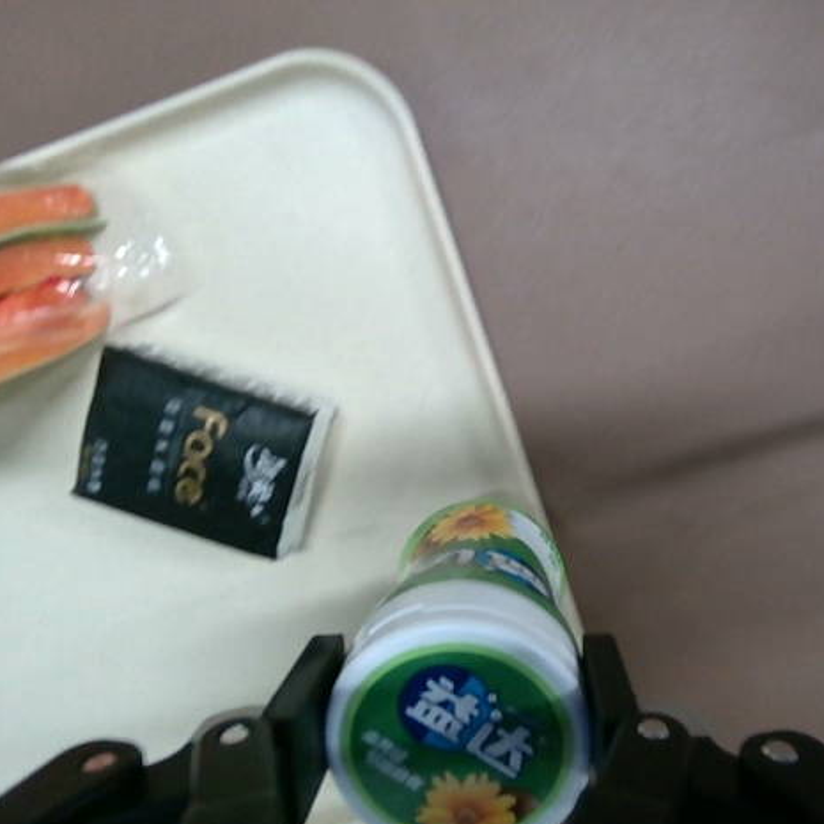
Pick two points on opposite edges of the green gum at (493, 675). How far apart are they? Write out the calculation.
True size ≈ 4.6 cm
Opposite edges: (339, 675), (580, 675)
Size in the image = 580 - 339 = 241 px
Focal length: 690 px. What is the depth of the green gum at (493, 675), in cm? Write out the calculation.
Depth = focal length × true size / size in the image = 690 × 4.6 / 241 = 13.2 cm
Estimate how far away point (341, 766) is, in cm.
13.2
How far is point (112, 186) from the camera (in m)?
0.231
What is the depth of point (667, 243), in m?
0.228
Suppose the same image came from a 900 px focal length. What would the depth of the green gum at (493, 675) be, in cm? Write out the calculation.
Depth = focal length × true size / size in the image = 900 × 4.6 / 241 = 17.2 cm
